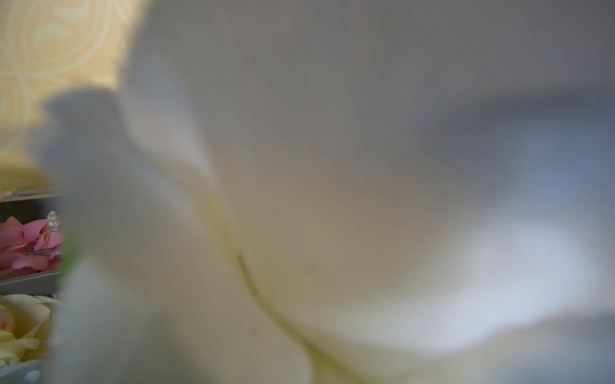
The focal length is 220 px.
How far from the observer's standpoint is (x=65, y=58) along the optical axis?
0.232 meters

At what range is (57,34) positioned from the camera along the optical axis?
223 mm

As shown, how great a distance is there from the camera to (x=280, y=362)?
73 mm

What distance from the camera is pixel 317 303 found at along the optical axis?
84mm

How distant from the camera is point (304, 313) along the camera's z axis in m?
0.084
